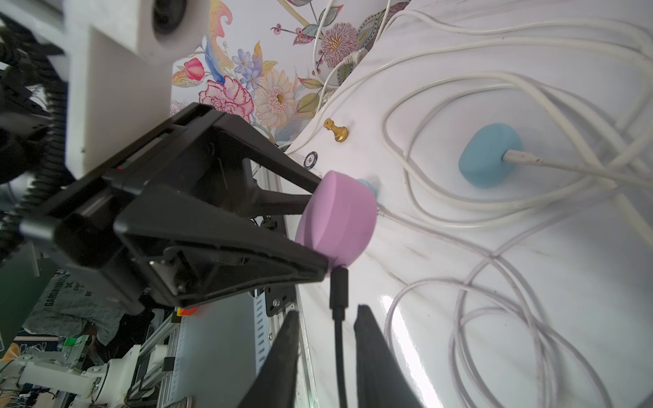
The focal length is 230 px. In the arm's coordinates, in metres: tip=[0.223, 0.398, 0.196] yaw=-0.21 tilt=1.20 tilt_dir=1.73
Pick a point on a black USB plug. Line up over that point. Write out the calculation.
Black USB plug: at (339, 286)
Where the gripper would land: (455, 345)
Gap right in the image ≈ 0.012 m (measured parallel to the ground, though from here the point appears left of the landing spot)
Gap up in the image ≈ 0.013 m
Image right, in the arm's axes = (cos(yaw), sin(yaw)) = (cos(-0.21), sin(-0.21)) = (0.978, -0.208)
Image up, in the arm's axes = (-sin(yaw), cos(yaw)) = (0.208, 0.978)
Move = gap right × image right + gap up × image up = 0.012 × (0.978, -0.208) + 0.013 × (0.208, 0.978) = (0.014, 0.010) m
Goal = tip + move = (0.223, 0.398) + (0.014, 0.010) = (0.237, 0.408) m
Distance to move = √(0.014² + 0.010²) = 0.017 m
Lined up already (within 0.02 m)? 0.017 < 0.02, so yes
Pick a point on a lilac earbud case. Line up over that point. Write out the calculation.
Lilac earbud case: at (335, 223)
Where the gripper would land: (455, 345)
Gap right in the image ≈ 0.022 m (measured parallel to the ground, though from here the point appears left of the landing spot)
Gap up in the image ≈ 0.031 m
Image right, in the arm's axes = (cos(yaw), sin(yaw)) = (cos(-0.21), sin(-0.21)) = (0.978, -0.208)
Image up, in the arm's axes = (-sin(yaw), cos(yaw)) = (0.208, 0.978)
Move = gap right × image right + gap up × image up = 0.022 × (0.978, -0.208) + 0.031 × (0.208, 0.978) = (0.028, 0.026) m
Goal = tip + move = (0.223, 0.398) + (0.028, 0.026) = (0.251, 0.424) m
Distance to move = √(0.028² + 0.026²) = 0.038 m
Lined up already (within 0.02 m)? 0.038 ≥ 0.02, so no
